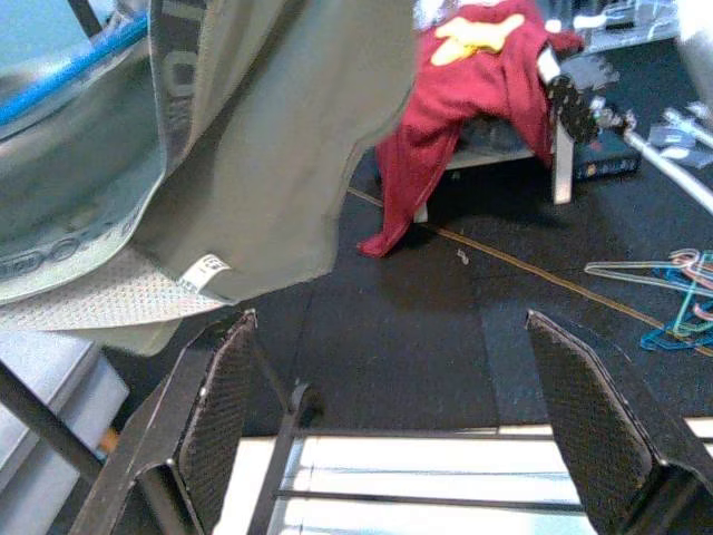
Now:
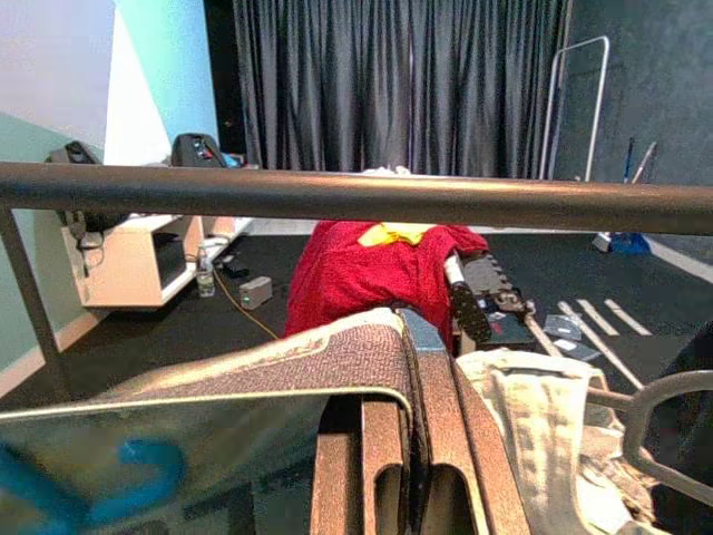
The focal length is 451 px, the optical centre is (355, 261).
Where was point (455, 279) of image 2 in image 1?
[551, 75]
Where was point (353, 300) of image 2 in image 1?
[435, 121]
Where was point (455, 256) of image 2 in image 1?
[549, 51]
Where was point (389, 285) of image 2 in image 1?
[474, 99]
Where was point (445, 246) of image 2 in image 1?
[534, 43]
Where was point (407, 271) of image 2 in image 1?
[493, 80]
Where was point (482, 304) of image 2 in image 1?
[587, 101]
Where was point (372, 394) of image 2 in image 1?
moved
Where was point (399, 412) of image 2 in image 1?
moved
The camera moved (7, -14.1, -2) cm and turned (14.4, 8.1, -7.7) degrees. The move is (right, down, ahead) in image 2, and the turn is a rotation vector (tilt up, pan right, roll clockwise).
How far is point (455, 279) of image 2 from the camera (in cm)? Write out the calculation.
Match in image 1: (551, 75)
Lens distortion: small
With the camera's turn undone = (551, 75) rotated by (-14.4, -8.1, 7.7) degrees = (483, 223)
Parallax in y = 223 - 279 = -56 px
Pixels from centre = 223 - 261 = -38 px
Depth = (focal length * move down - pixels from centre * move ahead) / parallax = (451 * (-14.1) - (-38) * (-2)) / (-56) = (-6359.1 - 76) / (-56) = -6435.1 / (-56) = 114.9 cm
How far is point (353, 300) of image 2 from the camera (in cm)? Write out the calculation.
Match in image 1: (435, 121)
Lens distortion: small
With the camera's turn undone = (435, 121) rotated by (-14.4, -8.1, 7.7) degrees = (378, 247)
Parallax in y = 247 - 300 = -53 px
Pixels from centre = 247 - 261 = -14 px
Depth = (focal length * move down - pixels from centre * move ahead) / parallax = (451 * (-14.1) - (-14) * (-2)) / (-53) = (-6359.1 - 28) / (-53) = -6387.1 / (-53) = 120.5 cm
